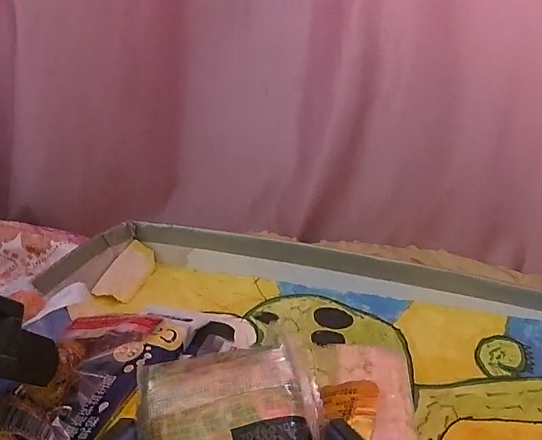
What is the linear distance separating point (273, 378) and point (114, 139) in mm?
392

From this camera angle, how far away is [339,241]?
468 mm

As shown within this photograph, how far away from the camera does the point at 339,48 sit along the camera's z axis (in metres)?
0.43

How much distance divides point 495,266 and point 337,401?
1.059 feet

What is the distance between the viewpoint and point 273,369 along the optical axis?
130 millimetres

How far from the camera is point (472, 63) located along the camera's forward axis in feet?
1.27

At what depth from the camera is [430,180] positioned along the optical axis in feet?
1.45

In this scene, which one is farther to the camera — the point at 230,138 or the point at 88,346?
the point at 230,138

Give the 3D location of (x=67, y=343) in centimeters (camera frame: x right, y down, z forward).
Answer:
(-10.1, 5.9, 23.0)

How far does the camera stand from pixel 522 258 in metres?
0.43

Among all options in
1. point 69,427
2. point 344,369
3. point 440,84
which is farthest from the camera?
point 440,84

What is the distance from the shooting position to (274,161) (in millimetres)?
485

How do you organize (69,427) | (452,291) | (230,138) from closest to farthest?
1. (69,427)
2. (452,291)
3. (230,138)

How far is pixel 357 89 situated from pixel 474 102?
0.334 feet

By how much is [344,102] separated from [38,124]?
283 millimetres

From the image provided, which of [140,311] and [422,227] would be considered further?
[422,227]

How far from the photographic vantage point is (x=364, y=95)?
0.43 meters

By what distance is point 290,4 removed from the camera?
17.31 inches

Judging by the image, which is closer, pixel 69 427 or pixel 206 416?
pixel 206 416

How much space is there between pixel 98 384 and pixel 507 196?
370mm

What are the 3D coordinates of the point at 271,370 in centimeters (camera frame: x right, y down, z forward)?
(0.0, 4.0, 13.0)

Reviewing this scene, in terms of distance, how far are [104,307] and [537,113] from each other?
1.220ft

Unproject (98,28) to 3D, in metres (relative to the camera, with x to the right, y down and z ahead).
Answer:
(-0.150, -0.180, 0.417)
